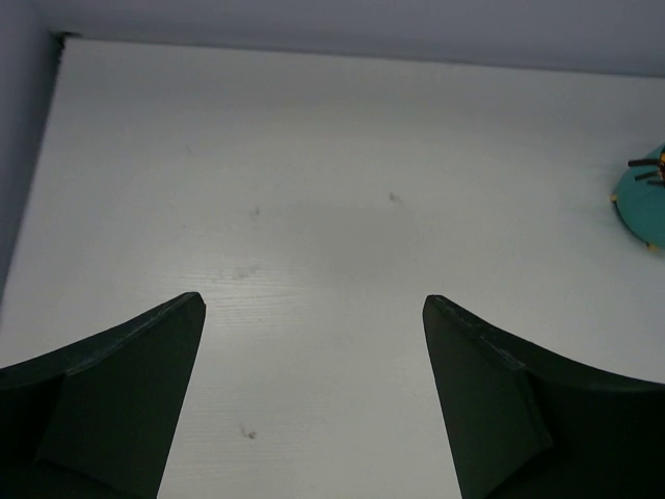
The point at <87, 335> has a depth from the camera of 469 mm.
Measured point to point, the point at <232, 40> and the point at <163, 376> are 658 mm apart.
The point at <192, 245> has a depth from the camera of 522 mm.
